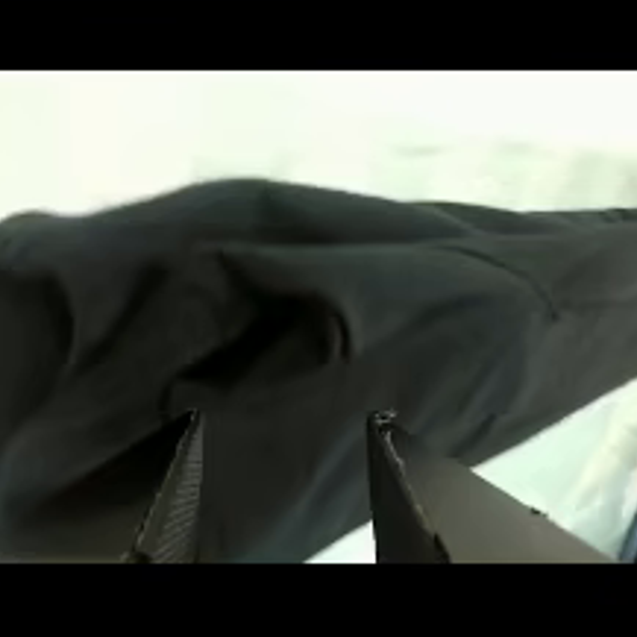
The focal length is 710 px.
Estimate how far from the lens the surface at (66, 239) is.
18.2cm.
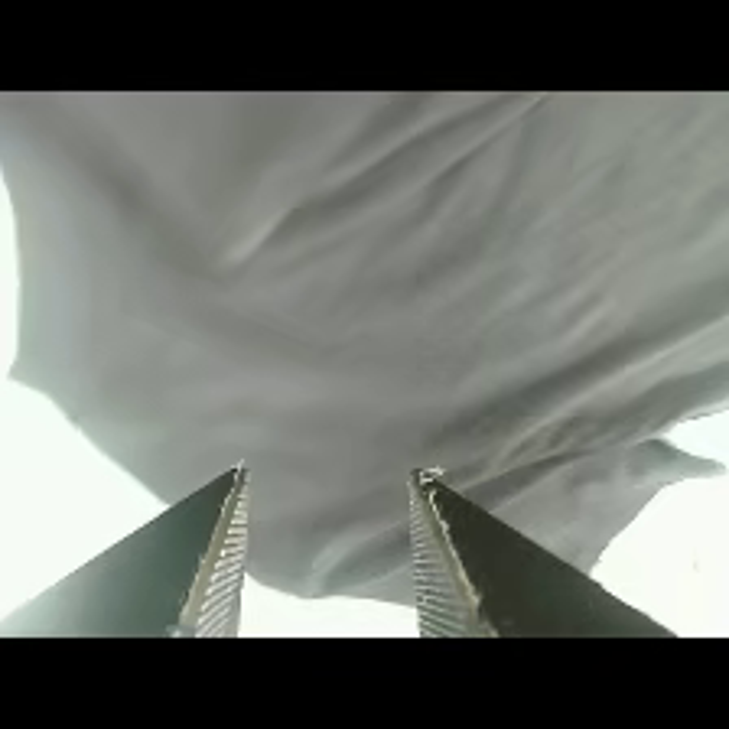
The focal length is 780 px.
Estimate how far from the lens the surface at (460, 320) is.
30.1cm.
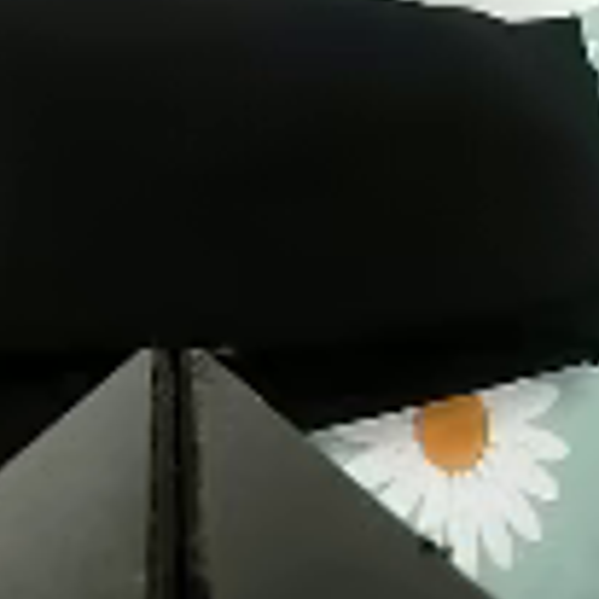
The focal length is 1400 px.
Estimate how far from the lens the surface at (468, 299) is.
56.1cm.
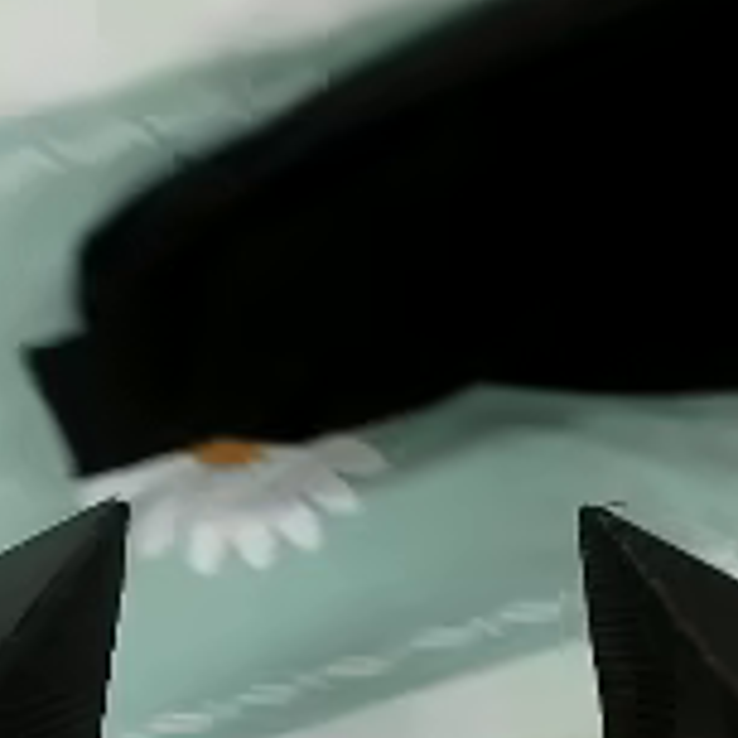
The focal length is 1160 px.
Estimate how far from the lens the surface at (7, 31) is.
40.9cm.
